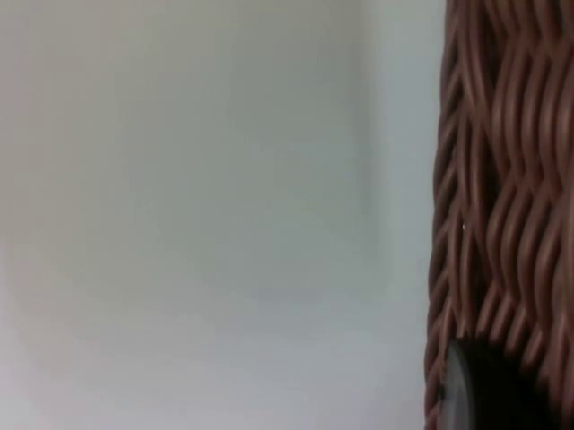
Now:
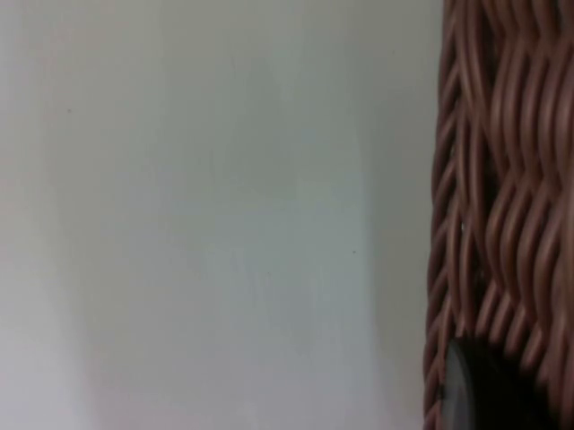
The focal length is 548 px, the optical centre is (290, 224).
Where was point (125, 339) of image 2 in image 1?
[184, 413]
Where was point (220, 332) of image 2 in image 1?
[246, 404]
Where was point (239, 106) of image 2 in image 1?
[256, 254]
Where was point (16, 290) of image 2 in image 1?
[117, 387]
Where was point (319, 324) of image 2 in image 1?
[316, 393]
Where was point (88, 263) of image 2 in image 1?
[160, 366]
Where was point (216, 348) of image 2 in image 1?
[244, 415]
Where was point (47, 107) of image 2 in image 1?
[134, 273]
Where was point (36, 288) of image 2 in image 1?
[128, 385]
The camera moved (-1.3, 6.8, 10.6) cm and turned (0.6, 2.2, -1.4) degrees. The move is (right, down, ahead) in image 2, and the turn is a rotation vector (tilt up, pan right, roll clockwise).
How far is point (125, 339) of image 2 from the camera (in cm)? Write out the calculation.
Same point in image 1: (184, 413)
Lens distortion: small
Corrected for the turn = (184, 413) rotated by (-0.6, -2.2, 1.4) degrees = (157, 418)
Disparity in y = 418 − 339 = 79 px
Pixels from centre = 418 − 224 = 194 px
Depth = (focal length × move down − pixels from centre × move ahead) ÷ disparity = (548 × 6.8 − 194 × 10.6) ÷ 79 = (3726.4 − 2056.4) ÷ 79 = 1670 ÷ 79 = 21.1 cm
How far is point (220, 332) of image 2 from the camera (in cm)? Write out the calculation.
Same point in image 1: (246, 404)
Lens distortion: small
Corrected for the turn = (246, 404) rotated by (-0.6, -2.2, 1.4) degrees = (220, 410)
Disparity in y = 410 − 332 = 78 px
Pixels from centre = 410 − 224 = 186 px
Depth = (focal length × move down − pixels from centre × move ahead) ÷ disparity = (548 × 6.8 − 186 × 10.6) ÷ 78 = (3726.4 − 1971.6) ÷ 78 = 1754.8 ÷ 78 = 22.5 cm
